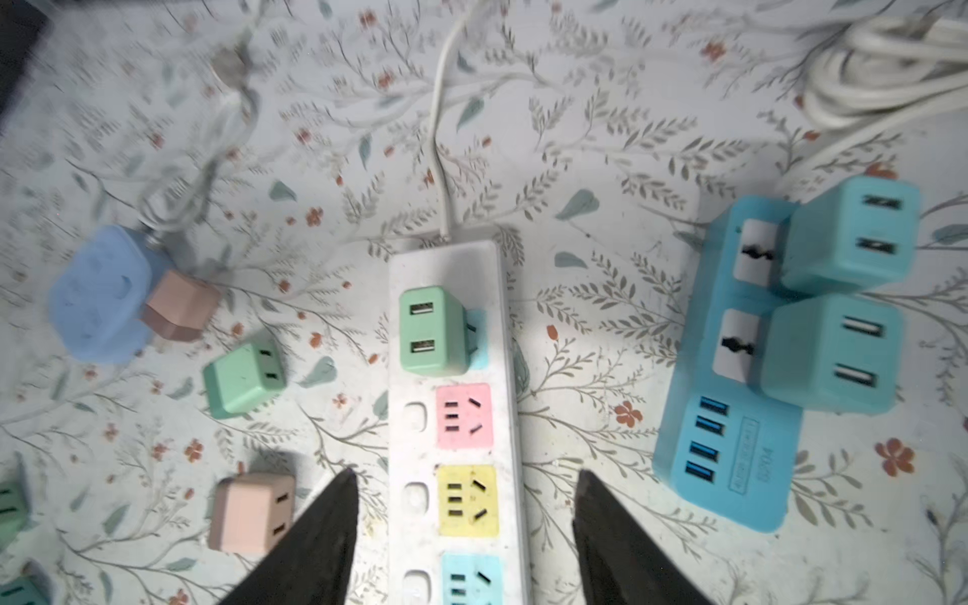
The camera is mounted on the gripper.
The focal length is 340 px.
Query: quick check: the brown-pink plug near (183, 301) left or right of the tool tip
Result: For the brown-pink plug near (183, 301), it's left.
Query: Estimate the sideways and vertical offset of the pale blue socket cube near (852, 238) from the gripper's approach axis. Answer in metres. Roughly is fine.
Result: Shift 0.16 metres to the right and 0.04 metres up.
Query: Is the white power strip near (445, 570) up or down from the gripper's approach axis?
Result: In the gripper's own frame, pointing straight at the white power strip near (445, 570) requires the gripper to move down.
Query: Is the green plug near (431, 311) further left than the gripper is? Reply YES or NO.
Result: YES
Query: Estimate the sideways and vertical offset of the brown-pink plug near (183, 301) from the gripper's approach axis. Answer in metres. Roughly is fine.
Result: To line the gripper up with the brown-pink plug near (183, 301) in its own frame, it should move 0.23 metres to the left and 0.04 metres down.
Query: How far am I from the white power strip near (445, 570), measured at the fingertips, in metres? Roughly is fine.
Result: I'd put it at 0.13 metres.
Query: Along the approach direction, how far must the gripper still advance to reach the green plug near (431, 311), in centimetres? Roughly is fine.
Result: Roughly 9 centimetres.
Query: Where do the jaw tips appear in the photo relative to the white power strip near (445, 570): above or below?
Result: The jaw tips appear above the white power strip near (445, 570) in the photo.
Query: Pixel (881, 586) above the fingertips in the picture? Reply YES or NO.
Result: NO.
